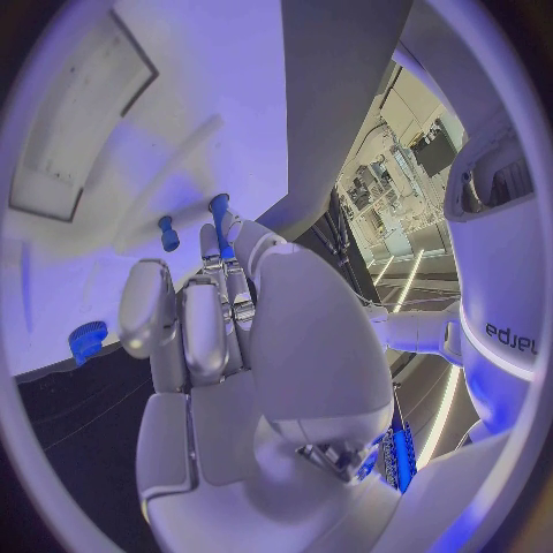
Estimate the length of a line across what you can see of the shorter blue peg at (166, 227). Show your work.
True span ≈ 2.4 cm
Endpoints: (164, 215), (172, 250)
Apparent span = √((172 - 164)² + (250 - 215)²) = 36 px
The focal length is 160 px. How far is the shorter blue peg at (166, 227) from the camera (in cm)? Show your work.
Depth = focal length · true span / apparent span = 160 · 2.4 / 36 = 10.7 cm
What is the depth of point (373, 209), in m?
2.964
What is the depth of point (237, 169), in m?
0.124
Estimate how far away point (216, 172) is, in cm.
10.9
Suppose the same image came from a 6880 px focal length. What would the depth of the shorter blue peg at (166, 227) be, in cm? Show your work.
Depth = focal length · true span / apparent span = 6880 · 2.4 / 36 = 458.7 cm
